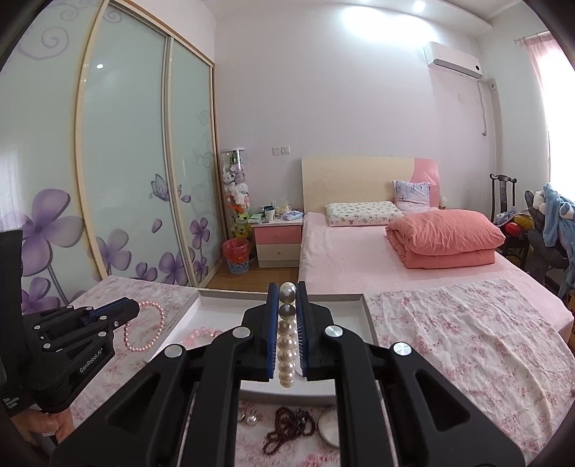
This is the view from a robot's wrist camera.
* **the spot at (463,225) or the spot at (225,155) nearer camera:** The spot at (463,225).
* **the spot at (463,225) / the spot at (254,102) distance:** 2.12 m.
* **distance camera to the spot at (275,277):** 1.94 m.
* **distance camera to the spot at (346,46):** 1.67 m.
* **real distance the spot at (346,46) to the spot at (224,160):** 1.82 m.
